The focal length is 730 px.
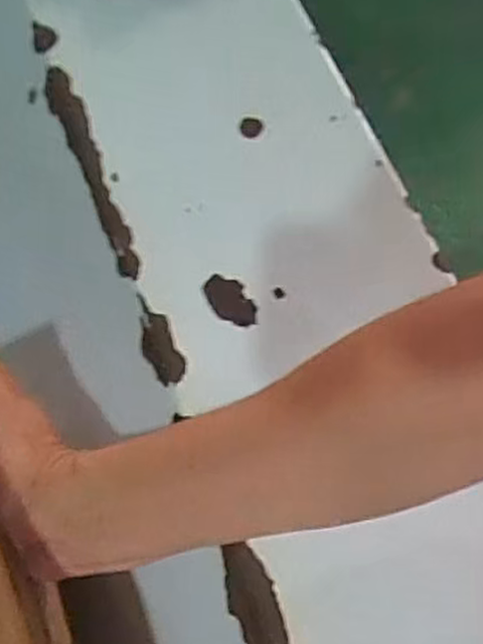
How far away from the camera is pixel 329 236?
0.506 metres

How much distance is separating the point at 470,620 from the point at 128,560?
0.195 m

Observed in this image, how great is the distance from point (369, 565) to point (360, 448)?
4.80 inches

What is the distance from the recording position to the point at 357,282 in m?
0.489

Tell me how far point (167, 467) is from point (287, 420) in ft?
0.198

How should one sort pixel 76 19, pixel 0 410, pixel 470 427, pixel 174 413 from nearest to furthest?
pixel 470 427 → pixel 0 410 → pixel 174 413 → pixel 76 19

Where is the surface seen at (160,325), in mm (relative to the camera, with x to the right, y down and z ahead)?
(-52, 3, 471)

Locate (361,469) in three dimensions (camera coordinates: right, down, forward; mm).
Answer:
(54, 67, 330)

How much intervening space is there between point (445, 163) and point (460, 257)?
24.0 centimetres

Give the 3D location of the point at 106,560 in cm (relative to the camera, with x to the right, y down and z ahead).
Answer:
(-6.5, 11.5, 34.8)

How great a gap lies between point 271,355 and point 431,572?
160mm

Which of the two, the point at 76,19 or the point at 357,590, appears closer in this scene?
the point at 357,590

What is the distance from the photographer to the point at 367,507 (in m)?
0.338

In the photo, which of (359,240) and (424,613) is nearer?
(424,613)

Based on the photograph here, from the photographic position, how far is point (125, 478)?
340mm

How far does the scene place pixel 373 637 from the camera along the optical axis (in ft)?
1.296

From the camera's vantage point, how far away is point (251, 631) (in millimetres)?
400

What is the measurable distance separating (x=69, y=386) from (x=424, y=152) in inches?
50.61

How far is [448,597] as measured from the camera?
40.6cm

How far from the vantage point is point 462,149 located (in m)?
1.615

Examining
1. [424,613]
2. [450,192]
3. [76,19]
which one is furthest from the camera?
[450,192]

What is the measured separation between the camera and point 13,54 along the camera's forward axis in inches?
22.96

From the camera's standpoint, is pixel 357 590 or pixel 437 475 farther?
pixel 357 590
